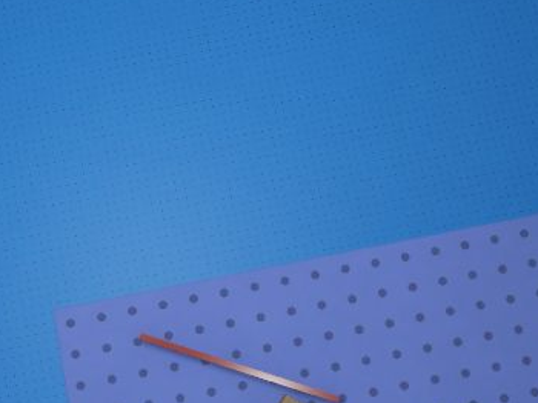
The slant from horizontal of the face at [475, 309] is 0°.
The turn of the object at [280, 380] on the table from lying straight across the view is 17°.
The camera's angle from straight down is 14°.
